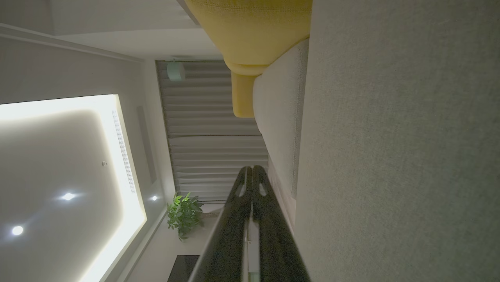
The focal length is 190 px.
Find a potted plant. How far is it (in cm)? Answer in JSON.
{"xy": [184, 210], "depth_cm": 354.3}
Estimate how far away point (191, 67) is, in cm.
353.3
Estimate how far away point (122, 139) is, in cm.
276.1
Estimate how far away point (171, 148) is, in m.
4.021
